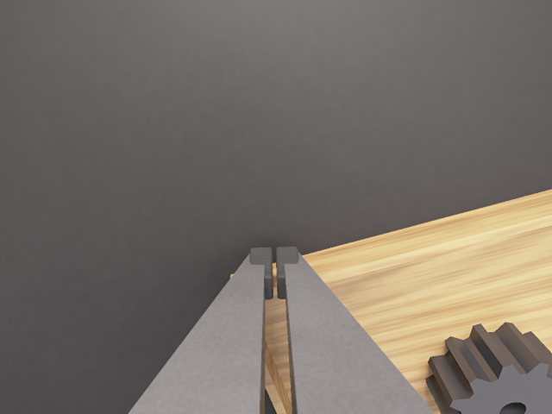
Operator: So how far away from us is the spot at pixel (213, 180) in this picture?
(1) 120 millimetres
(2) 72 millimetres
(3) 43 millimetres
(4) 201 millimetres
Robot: (1)
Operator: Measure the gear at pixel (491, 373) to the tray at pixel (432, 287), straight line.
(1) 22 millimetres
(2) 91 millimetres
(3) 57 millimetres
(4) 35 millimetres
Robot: (4)
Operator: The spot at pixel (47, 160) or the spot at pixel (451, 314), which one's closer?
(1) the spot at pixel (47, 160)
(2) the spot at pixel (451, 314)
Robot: (1)
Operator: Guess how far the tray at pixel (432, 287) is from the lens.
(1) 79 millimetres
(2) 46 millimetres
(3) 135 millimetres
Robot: (3)
